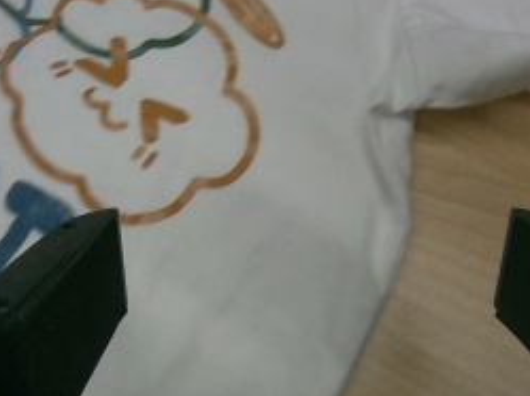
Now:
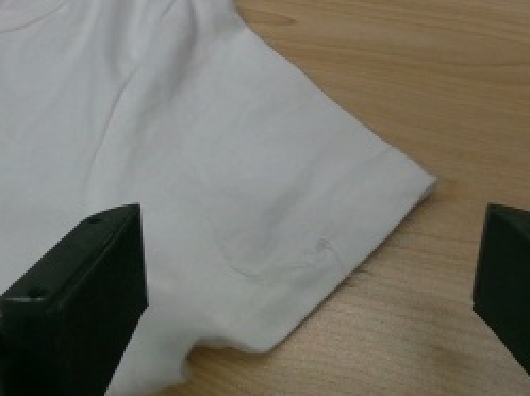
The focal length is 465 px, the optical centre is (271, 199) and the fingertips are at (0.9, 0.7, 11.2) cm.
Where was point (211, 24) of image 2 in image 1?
out of view
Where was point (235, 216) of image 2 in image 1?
[522, 4]
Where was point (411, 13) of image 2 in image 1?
out of view
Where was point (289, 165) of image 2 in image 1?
out of view
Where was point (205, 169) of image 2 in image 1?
out of view
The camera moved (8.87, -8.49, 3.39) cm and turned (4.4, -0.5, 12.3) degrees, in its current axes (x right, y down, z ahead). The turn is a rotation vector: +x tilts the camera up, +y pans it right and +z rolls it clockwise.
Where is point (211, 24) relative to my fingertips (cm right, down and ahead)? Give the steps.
Same point in image 1: out of view, so can't triangulate
Estimated depth ≈ 19.5 cm
Right of the camera = (x - centre x) · depth / focal length = (211 - 271) · 19.5 / 465 = -2.5 cm
Down from the camera = (y - centre y) · depth / focal length = (24 - 199) · 19.5 / 465 = -7.3 cm
From the fingertips = (right, down, depth) - fingertips = (-2.5, -7.3, 19.5) - (0.9, 0.7, 11.2) = (-3.4, -8.0, 8.3) cm
Is that point where the fingertips would close? no
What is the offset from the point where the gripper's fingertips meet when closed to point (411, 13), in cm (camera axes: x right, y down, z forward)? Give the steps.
Same point in image 1: out of view, so can't triangulate
Estimated depth ≈ 18.3 cm
Right of the camera = (x - centre x) · depth / focal length = (411 - 271) · 18.3 / 465 = 5.5 cm
Down from the camera = (y - centre y) · depth / focal length = (13 - 199) · 18.3 / 465 = -7.3 cm
From the fingertips = (right, down, depth) - fingertips = (5.5, -7.3, 18.3) - (0.9, 0.7, 11.2) = (4.6, -8.0, 7.1) cm
Is that point where the fingertips would close? no
